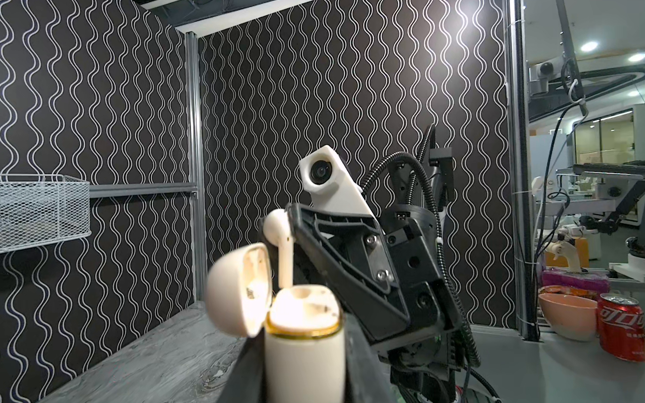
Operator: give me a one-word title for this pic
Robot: robotics
Operator: Estimate the distance that separates the glossy cream earbud at 282,243 and pixel 72,377. Measure in inches.
Robot: 33.1 inches.
Operator: Pixel 609,370 or pixel 274,244, which one's closer?
Robot: Pixel 274,244.
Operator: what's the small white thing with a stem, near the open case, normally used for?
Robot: listening to audio
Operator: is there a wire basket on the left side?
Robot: yes, there's a white wire basket on the left.
Operator: the depth at the glossy cream earbud at 282,243, in inches?
Robot: 4.4 inches.
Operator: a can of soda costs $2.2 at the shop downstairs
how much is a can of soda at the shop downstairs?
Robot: a can of soda costs $2.2 there.
Operator: What's the distance to pixel 267,162 from the camera position, in inches?
Robot: 35.6 inches.
